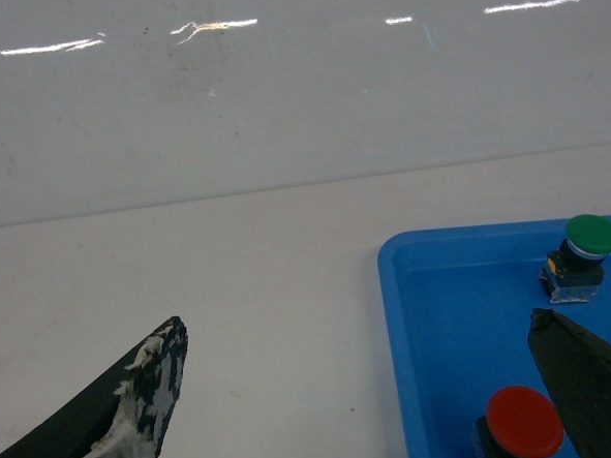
- Depth to the red button @ (524, 423), please.
- ~20.9 centimeters
- How far is the spot at pixel (226, 243) from me, looking through this camera?
- ~44.3 centimeters
- So how far is the red button @ (524, 423) from the spot at pixel (226, 263)?
- ~29.4 centimeters
- Calculate the distance from the spot at pixel (226, 243) to the spot at pixel (78, 226).
- ~19.0 centimeters
- Which sits in front relative to the camera, the spot at pixel (226, 263) or the spot at pixel (78, 226)?
- the spot at pixel (226, 263)
- Quick one: depth of the spot at pixel (93, 47)?
- ~43.2 centimeters
- From this vantage point, how far off is the spot at pixel (367, 208)?
- ~45.6 centimeters
- what is distance of the spot at pixel (247, 287) to the camera
- ~39.5 centimeters
